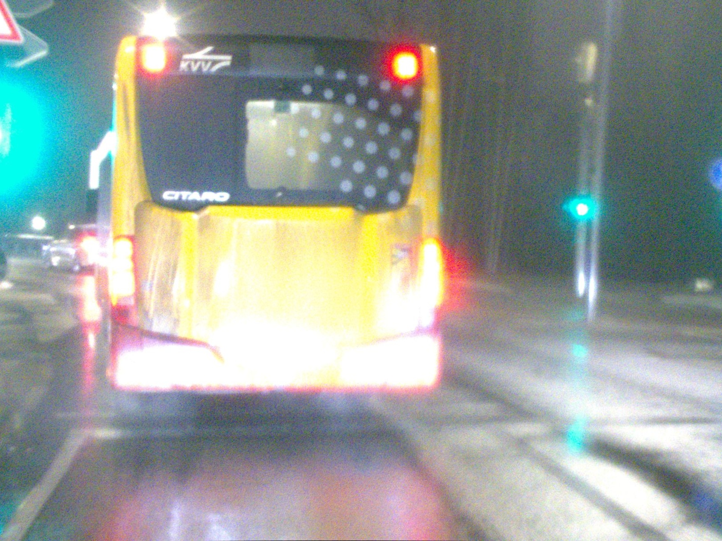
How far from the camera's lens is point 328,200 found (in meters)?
11.0

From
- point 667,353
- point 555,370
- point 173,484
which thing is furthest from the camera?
point 667,353

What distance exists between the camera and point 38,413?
13.1 meters

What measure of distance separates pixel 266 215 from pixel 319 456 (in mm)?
1749

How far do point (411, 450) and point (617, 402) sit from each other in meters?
3.77

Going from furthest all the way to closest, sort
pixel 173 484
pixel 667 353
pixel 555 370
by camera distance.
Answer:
pixel 667 353 → pixel 555 370 → pixel 173 484

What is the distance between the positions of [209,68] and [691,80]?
334 inches

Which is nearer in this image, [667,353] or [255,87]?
[255,87]

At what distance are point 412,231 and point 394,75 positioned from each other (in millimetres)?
1123

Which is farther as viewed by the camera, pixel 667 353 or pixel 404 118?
pixel 667 353

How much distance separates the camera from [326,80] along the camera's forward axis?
434 inches

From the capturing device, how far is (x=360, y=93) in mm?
11088

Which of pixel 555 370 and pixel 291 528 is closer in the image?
pixel 291 528

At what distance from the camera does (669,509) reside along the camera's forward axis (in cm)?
884

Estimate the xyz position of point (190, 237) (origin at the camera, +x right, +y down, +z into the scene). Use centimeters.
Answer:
(-121, -23, 1094)

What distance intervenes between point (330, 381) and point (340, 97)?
2.03 metres

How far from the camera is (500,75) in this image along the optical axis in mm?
58118

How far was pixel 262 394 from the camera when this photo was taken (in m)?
11.1

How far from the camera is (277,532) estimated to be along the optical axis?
11.0 m

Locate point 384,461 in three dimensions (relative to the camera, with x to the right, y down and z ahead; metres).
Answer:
(0.16, 1.33, 10.85)

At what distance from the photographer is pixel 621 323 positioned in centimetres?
2840

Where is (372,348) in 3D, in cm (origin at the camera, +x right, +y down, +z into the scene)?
(8, 56, 1115)

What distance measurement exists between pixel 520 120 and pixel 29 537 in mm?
50585
